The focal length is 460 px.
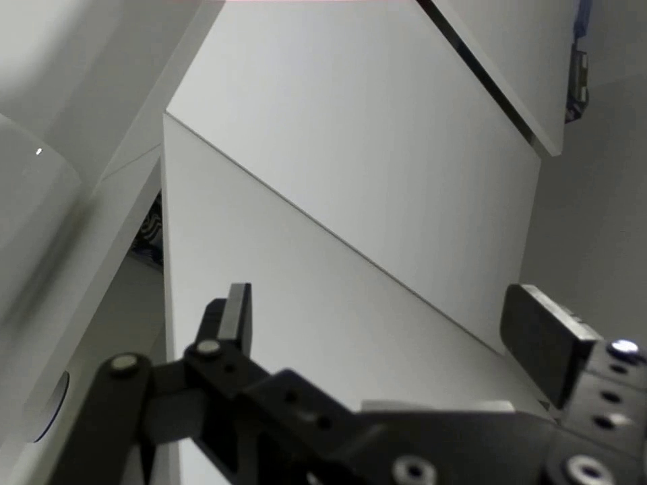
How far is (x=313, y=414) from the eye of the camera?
8.5 cm

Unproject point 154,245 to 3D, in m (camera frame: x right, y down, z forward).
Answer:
(-0.246, 0.004, 0.653)

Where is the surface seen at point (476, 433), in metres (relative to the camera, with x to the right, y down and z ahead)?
(0.027, 0.034, 0.084)

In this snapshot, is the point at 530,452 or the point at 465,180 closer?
the point at 530,452

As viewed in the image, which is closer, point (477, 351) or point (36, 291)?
point (36, 291)

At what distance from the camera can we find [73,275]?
51.0cm

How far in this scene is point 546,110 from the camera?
91.6cm

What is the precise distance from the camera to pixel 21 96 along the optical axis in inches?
25.02

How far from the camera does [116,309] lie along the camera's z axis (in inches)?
27.76

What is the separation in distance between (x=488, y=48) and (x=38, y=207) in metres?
0.734

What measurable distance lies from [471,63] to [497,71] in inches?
1.78

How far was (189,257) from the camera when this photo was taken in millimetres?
277

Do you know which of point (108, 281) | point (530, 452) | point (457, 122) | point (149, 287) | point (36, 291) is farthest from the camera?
point (457, 122)

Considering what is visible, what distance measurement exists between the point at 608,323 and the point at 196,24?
862 mm

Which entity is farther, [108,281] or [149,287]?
[149,287]

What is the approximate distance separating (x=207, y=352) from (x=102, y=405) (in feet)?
0.089

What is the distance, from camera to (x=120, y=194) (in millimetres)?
535

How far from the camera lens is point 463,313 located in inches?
31.15

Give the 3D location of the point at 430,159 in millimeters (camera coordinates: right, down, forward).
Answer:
(169, -131, 752)

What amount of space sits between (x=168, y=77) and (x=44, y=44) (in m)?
0.190

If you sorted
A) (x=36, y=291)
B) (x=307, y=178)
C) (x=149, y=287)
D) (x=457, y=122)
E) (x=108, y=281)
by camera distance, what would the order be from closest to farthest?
(x=108, y=281) < (x=307, y=178) < (x=36, y=291) < (x=149, y=287) < (x=457, y=122)

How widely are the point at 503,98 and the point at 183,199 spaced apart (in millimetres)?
738

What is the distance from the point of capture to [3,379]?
0.507 metres
